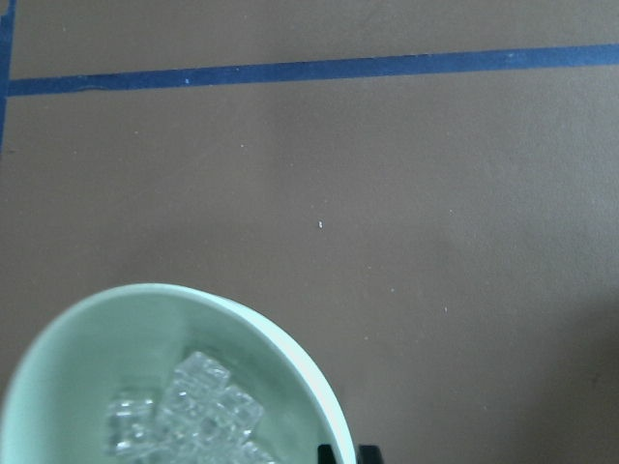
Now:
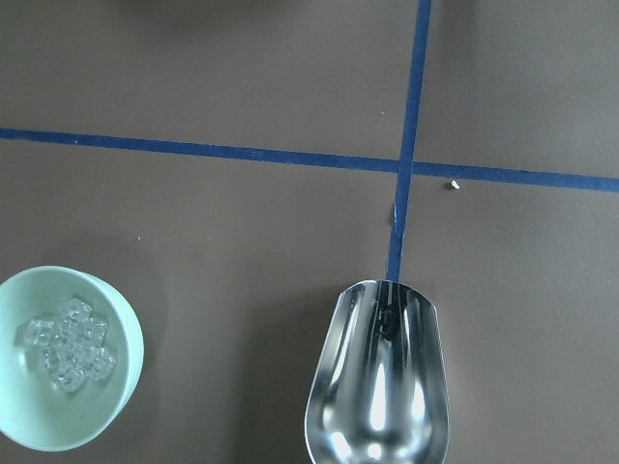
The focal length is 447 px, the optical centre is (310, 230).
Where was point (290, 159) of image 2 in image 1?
[578, 58]
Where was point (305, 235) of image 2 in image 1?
out of view
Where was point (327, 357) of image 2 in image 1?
out of view
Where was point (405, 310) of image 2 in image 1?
out of view
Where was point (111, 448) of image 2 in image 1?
out of view
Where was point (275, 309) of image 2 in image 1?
[600, 320]
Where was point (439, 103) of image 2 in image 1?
out of view
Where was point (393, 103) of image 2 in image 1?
out of view
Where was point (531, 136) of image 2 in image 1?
out of view
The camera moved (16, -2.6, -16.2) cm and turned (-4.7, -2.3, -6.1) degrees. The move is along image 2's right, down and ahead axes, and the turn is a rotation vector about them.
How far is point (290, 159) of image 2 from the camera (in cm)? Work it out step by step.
In image 1: (578, 58)
Lens distortion: small
Corrected for the turn = (578, 58) rotated by (4.7, 2.3, 6.1) degrees = (633, 42)
Parallax in x = 633 - 290 = 343 px
Pixels from centre = 633 - 310 = 323 px
Depth = (focal length · move right - pixels from centre · move ahead) / parallax = (447 · 16 - 323 · (-16.2)) / 343 = (7152 - (-5232.6)) / 343 = 12384.6 / 343 = 36.1 cm
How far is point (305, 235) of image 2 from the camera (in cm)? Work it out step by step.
In image 1: out of view, so can't triangulate
Depth by eye ≈ 35.5 cm
